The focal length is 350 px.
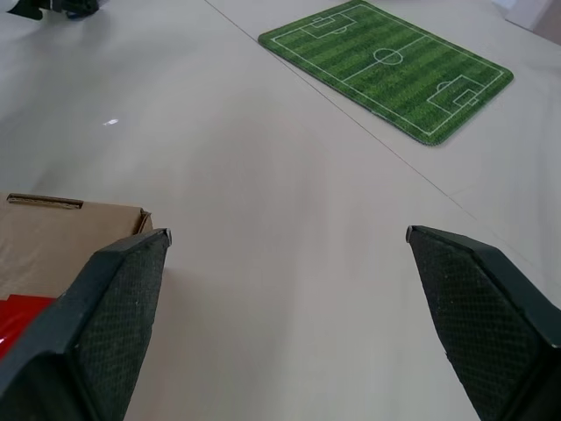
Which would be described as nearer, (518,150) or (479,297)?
(479,297)

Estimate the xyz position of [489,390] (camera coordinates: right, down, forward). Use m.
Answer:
(0.042, 0.035, 0.066)

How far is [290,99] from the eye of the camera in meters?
0.316

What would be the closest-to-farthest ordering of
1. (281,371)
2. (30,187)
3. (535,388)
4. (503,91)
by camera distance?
(535,388) → (281,371) → (30,187) → (503,91)

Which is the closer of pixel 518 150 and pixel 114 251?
pixel 114 251

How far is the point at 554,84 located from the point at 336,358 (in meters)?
0.351

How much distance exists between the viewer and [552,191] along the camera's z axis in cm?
25.1

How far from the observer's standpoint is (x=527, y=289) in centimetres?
6.3

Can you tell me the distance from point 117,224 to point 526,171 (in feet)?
0.943

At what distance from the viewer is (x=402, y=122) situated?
0.296m

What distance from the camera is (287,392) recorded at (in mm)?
163

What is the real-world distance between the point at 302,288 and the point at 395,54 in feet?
0.958

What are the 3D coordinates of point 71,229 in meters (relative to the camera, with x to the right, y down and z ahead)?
(-0.084, 0.008, 0.140)

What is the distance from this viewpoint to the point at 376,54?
366mm

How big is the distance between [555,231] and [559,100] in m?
0.166

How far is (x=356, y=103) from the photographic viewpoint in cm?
31.4

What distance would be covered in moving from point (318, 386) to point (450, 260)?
0.372 ft

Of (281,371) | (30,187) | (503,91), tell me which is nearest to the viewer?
(281,371)

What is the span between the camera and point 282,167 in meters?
0.259

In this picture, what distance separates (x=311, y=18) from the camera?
16.31 inches

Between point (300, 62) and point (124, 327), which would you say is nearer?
point (124, 327)

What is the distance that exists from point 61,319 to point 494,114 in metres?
0.354

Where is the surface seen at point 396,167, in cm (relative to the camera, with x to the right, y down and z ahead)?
(9.2, -3.3, 26.4)
